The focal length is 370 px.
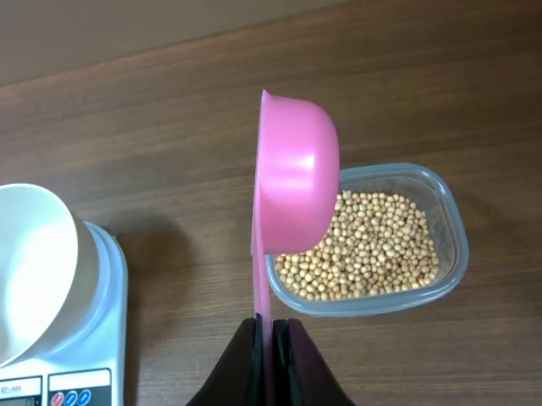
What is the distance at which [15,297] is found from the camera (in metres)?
0.375

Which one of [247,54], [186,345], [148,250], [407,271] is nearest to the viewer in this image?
[407,271]

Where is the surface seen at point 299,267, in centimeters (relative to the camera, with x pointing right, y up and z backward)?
(2.4, -5.4, -30.5)

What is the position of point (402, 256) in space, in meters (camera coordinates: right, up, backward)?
(0.117, -0.048, -0.324)

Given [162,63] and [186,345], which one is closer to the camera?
[186,345]

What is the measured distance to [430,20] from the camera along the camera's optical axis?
0.459m

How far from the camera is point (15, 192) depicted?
347 millimetres

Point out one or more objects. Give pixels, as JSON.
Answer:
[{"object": "pink scoop", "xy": [297, 169]}]

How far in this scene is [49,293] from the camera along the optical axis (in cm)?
37.0

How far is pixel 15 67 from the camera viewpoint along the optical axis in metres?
0.534

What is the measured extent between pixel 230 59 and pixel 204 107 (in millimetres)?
82

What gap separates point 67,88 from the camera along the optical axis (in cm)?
53.5

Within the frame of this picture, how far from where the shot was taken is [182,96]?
48.7 cm

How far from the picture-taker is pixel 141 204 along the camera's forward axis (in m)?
0.434

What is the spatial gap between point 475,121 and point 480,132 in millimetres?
15

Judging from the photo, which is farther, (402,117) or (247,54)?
(247,54)

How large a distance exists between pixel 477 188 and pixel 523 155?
0.203 ft

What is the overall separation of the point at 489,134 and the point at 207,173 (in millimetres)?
314
